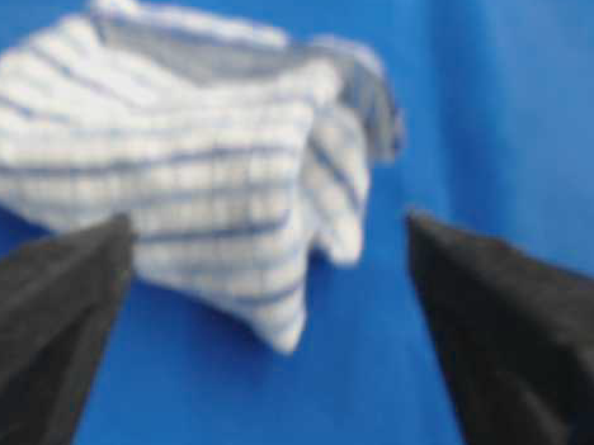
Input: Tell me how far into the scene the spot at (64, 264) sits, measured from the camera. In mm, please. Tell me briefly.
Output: Around 126 millimetres.
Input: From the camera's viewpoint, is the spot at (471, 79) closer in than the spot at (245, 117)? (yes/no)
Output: No.
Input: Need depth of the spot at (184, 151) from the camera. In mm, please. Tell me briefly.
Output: Estimated at 287 millimetres.
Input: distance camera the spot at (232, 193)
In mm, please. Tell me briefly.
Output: About 271 millimetres.
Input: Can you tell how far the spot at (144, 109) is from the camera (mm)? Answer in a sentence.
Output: I'd say 313 millimetres.
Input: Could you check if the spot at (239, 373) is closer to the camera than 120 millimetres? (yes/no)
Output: No.
